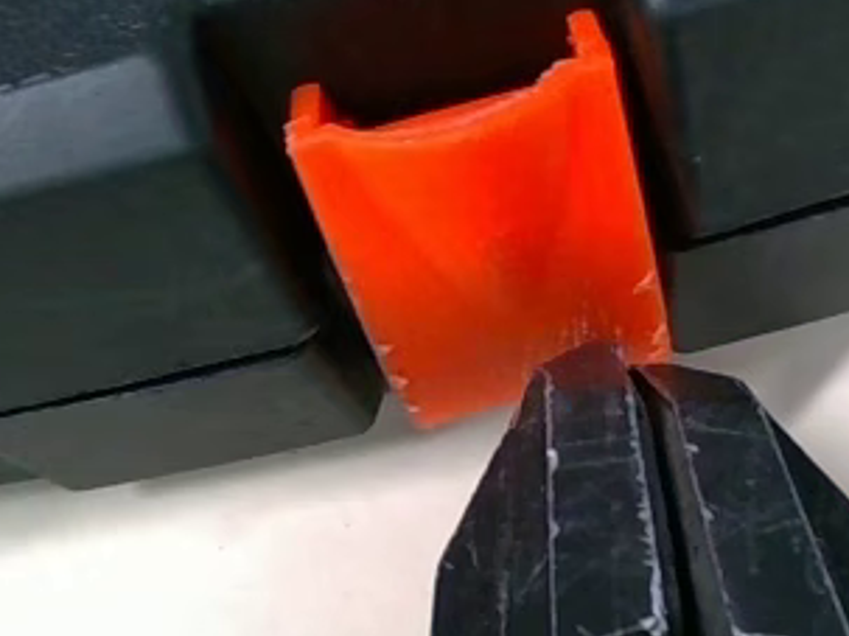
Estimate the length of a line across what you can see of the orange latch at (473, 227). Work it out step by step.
Physical size ≈ 2.4 cm
Endpoints: (335, 265), (640, 182)
Size in pixels = √((640 − 335)² + (265 − 182)²) = 316 px
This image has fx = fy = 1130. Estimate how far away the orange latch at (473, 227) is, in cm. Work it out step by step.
Distance from the camera = focal length × physical size / size in pixels = 1130 × 2.4 / 316 = 8.6 cm
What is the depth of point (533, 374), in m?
0.10
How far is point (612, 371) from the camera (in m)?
0.10
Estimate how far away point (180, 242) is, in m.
0.08
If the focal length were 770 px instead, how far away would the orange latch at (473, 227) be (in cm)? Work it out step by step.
Distance from the camera = focal length × physical size / size in pixels = 770 × 2.4 / 316 = 5.8 cm
